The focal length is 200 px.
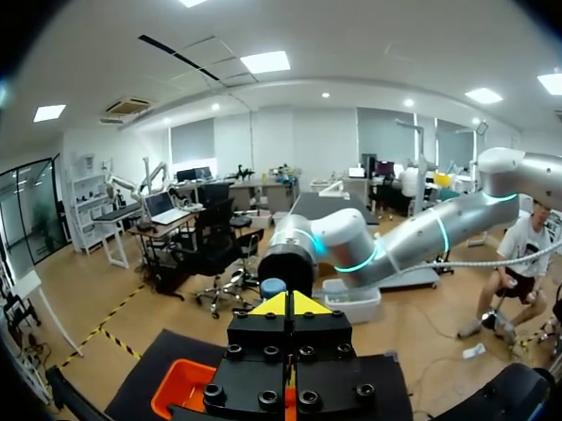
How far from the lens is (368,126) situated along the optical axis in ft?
14.408

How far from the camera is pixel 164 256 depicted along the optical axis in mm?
2087

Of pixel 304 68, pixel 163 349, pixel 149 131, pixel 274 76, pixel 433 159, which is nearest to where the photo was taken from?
pixel 163 349

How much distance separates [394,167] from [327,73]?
9.703 feet

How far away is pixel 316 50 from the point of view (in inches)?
74.21

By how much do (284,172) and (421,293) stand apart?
3.053 m

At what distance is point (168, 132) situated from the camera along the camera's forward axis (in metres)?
5.230

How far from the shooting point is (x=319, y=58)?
6.881 ft

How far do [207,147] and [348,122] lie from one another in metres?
3.793

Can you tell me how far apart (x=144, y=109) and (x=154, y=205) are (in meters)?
2.770

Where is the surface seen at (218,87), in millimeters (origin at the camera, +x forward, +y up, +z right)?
(2995, 2225, -1135)

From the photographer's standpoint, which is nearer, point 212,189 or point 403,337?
point 403,337

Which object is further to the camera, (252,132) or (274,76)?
(252,132)

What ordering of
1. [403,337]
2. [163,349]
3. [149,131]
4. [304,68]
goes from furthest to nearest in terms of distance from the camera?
[149,131], [304,68], [403,337], [163,349]

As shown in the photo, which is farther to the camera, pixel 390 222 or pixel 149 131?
pixel 149 131

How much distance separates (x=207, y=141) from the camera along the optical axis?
16.837ft

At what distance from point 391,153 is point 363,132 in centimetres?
91.8

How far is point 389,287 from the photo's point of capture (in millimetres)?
1680

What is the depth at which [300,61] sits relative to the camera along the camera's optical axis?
2.242 m

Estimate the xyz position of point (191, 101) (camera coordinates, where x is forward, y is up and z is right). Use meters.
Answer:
(3.156, 2.100, -1.728)

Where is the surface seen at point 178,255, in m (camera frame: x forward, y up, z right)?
(1.543, -0.379, -0.884)

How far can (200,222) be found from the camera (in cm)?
140.2

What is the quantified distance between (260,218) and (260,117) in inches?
108.86
